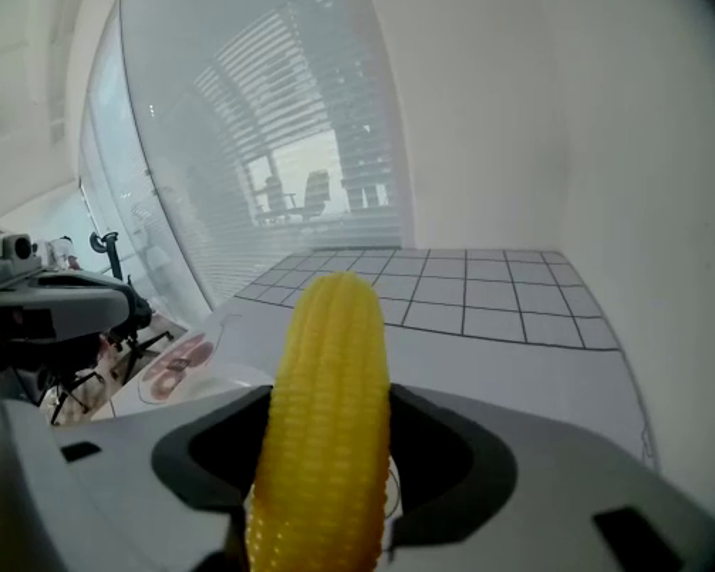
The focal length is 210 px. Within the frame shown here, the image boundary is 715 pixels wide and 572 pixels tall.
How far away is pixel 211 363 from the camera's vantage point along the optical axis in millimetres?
238

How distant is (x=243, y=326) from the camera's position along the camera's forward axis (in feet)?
0.984

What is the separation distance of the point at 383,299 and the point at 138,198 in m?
1.442

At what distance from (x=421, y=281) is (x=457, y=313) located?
8.7 centimetres

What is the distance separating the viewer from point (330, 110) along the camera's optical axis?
35.2 centimetres

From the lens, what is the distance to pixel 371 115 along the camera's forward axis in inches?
13.26

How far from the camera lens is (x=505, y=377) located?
0.165 meters

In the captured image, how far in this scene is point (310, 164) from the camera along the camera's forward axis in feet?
1.416

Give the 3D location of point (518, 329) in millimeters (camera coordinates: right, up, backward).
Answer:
(173, -46, -204)

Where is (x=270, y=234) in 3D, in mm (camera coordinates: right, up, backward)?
(-252, 153, -583)

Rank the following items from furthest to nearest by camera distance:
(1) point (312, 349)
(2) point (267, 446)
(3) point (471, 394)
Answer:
(3) point (471, 394), (1) point (312, 349), (2) point (267, 446)

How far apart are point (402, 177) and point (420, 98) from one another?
13.6 cm

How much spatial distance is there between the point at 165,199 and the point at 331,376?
1.129m

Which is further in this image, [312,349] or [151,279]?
[151,279]

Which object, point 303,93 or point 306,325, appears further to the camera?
point 303,93

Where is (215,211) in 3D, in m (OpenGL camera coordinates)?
(-0.485, 0.261, -0.619)

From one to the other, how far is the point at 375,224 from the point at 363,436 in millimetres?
431

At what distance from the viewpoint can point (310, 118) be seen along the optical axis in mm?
373

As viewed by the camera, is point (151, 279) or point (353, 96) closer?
point (353, 96)

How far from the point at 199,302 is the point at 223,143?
96.4cm

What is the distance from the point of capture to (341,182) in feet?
1.412

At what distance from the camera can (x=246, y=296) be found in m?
0.385

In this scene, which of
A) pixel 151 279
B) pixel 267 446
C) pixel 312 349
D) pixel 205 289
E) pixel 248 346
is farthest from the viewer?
pixel 151 279
